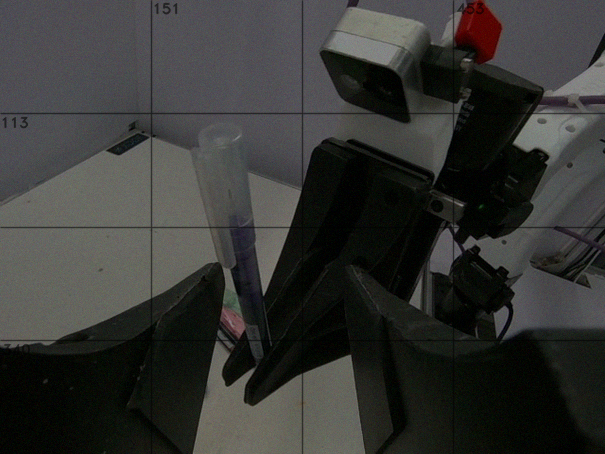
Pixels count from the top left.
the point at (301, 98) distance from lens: 77.4cm
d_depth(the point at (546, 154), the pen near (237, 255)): 16.3cm
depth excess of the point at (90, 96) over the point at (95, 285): 21.7cm
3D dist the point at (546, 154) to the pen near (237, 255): 27.9cm
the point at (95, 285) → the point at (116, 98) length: 48.4cm
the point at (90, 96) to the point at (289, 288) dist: 75.3cm
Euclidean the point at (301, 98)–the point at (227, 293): 44.4cm
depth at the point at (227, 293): 55.4cm
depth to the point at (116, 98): 81.5cm
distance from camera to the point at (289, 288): 18.3cm
